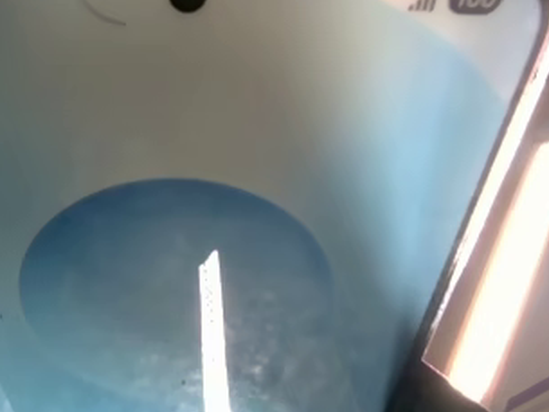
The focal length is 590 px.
If I'm looking through this camera, how far away is pixel (483,313)?
Answer: roughly 88.2 inches
Roughly how far is pixel (398,166) from pixel (98,112) in the actual scene?
Answer: roughly 1.3 inches
Camera distance of pixel (432,409)?
Answer: roughly 3.1 inches
